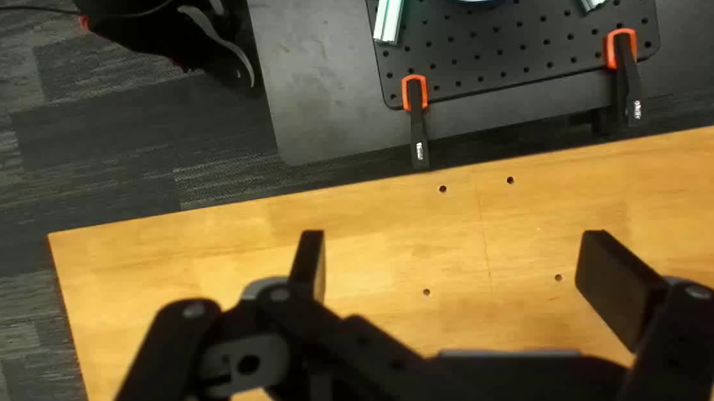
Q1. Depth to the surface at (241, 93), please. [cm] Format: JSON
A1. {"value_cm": 152.2}

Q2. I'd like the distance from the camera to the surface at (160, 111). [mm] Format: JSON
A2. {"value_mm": 1580}

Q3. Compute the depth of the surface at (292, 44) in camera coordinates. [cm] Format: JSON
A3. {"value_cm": 60.2}

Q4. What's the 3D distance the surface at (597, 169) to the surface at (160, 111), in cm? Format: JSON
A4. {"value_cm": 141.7}

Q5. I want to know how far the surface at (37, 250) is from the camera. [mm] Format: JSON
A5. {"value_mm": 1740}

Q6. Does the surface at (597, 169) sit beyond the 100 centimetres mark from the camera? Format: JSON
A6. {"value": false}

